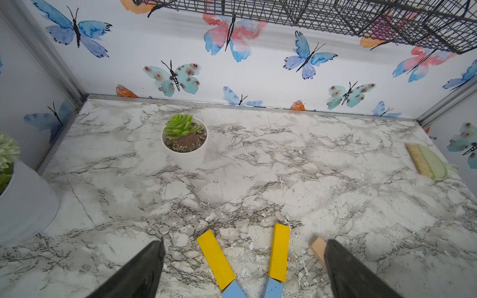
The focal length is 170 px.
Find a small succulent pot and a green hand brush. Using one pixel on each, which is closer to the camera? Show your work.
Small succulent pot: pixel (186, 148), depth: about 32.8 cm
Green hand brush: pixel (431, 167), depth: about 50.1 cm
Compare the depths: 32.8 < 50.1
Closer to the camera: small succulent pot
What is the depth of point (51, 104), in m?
0.414
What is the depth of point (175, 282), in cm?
28.5
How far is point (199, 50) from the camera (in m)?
0.420
